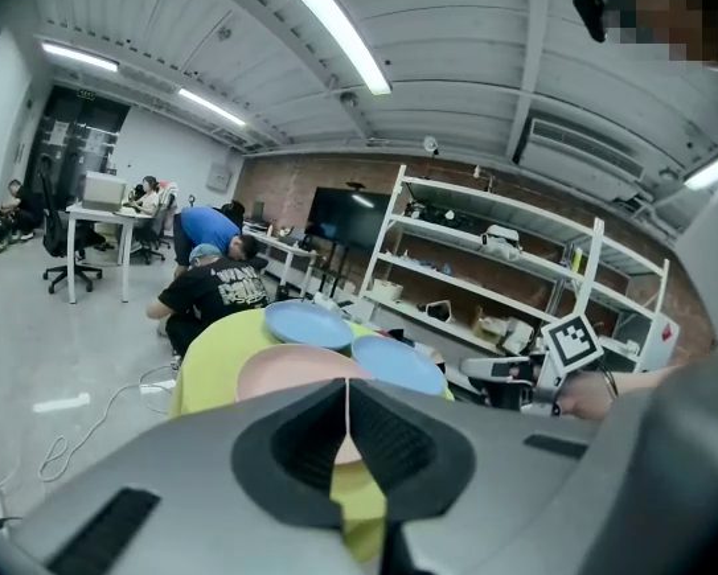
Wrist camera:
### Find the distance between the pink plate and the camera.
35cm

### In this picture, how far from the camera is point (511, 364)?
23cm

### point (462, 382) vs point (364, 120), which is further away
Point (364, 120)

